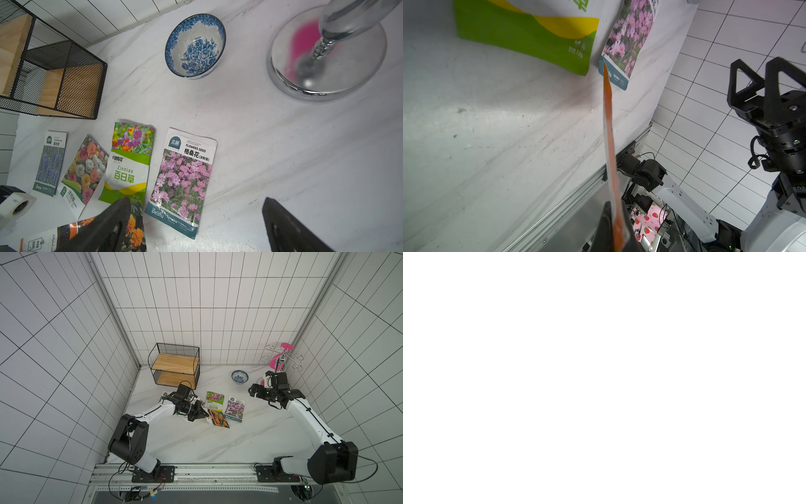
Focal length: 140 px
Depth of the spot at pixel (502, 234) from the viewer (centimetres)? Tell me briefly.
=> About 19.5 cm from the camera.
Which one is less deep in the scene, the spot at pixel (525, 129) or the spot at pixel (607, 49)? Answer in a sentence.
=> The spot at pixel (525, 129) is closest.
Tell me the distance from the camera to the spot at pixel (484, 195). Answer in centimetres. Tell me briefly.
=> Estimated at 14.3 cm.
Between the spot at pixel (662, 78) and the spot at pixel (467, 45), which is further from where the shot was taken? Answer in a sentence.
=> The spot at pixel (662, 78) is further away.
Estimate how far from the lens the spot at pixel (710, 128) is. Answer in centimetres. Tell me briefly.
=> 59.2 cm, roughly.
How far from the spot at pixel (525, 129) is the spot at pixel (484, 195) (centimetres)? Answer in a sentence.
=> My estimate is 7.4 cm.
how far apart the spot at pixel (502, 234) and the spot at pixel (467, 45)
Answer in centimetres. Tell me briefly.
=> Roughly 22.5 cm.
